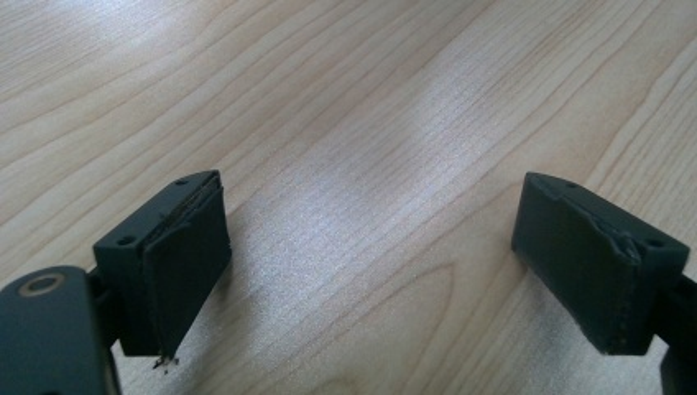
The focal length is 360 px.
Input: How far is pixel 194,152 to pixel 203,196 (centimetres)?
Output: 3.9 centimetres or so.
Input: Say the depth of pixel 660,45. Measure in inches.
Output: Close to 5.4 inches.
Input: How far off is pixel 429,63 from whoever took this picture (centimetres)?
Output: 13.1 centimetres, roughly.
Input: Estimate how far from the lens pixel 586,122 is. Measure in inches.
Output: It's about 4.8 inches away.
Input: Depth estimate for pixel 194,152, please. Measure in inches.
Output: I'd say 4.5 inches.
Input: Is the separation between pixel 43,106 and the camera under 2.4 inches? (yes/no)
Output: no
